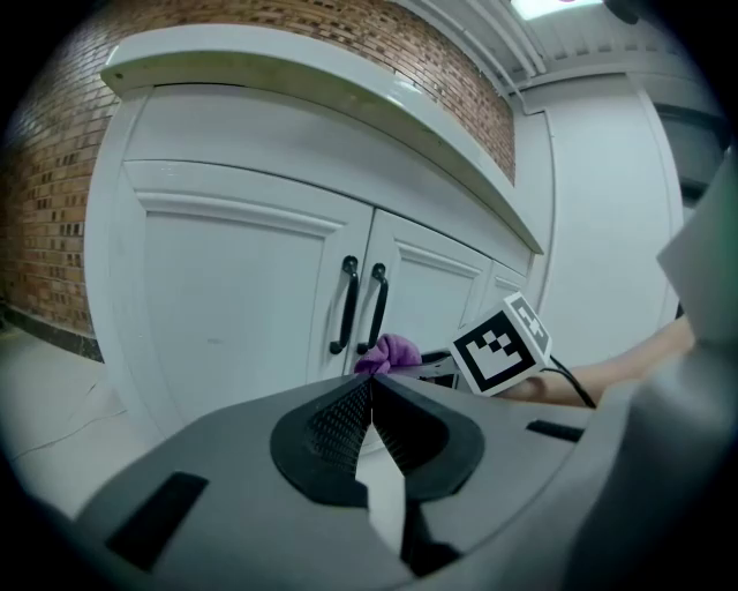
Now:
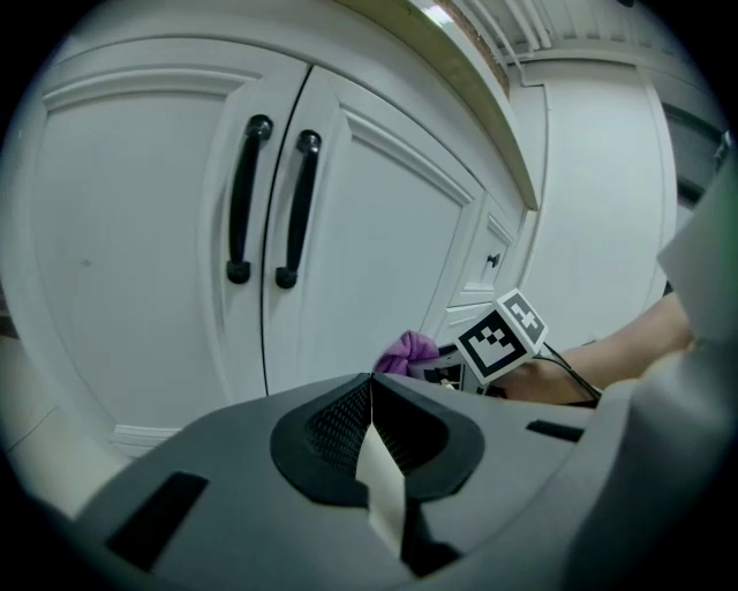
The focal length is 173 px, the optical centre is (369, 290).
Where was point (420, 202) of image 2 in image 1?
[443, 287]
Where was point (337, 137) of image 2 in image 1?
[393, 263]
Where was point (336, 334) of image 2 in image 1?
hidden
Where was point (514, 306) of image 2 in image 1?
moved
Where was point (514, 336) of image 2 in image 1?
moved
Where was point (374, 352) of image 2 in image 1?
hidden
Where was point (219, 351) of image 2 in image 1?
hidden
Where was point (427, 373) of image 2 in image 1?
hidden
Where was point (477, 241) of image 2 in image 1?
[487, 298]
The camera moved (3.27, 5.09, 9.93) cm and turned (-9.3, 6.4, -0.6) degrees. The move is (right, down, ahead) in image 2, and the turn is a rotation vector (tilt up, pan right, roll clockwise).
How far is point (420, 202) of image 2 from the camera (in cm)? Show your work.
In image 1: (443, 287)
Lens distortion: too large to triangulate
Depth: about 18.1 cm
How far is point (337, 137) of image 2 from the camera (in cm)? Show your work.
In image 1: (393, 263)
Lens distortion: too large to triangulate
Depth: about 10.9 cm
